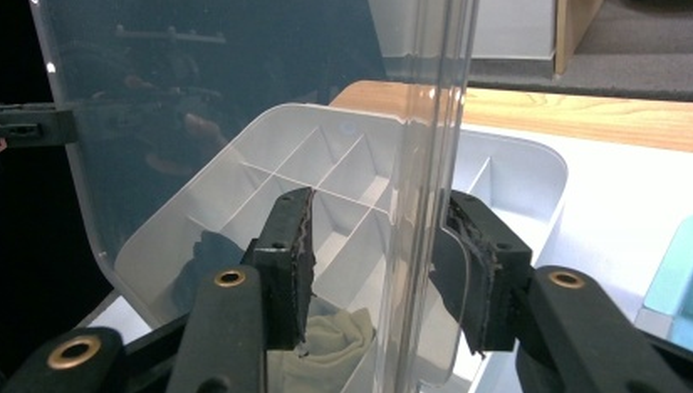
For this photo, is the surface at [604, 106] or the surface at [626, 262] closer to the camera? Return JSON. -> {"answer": "surface at [626, 262]"}
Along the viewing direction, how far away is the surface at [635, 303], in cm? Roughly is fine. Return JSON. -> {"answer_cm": 23}
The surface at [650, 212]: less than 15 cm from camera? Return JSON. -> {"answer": false}
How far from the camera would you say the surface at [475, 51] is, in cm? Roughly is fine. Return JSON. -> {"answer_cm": 142}
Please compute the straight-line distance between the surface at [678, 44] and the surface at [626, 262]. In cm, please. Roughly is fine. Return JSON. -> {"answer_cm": 144}
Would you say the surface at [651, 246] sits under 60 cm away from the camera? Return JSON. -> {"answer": true}
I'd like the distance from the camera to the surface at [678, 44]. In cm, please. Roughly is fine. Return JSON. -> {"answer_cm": 121}
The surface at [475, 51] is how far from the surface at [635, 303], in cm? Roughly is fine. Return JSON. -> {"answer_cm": 139}
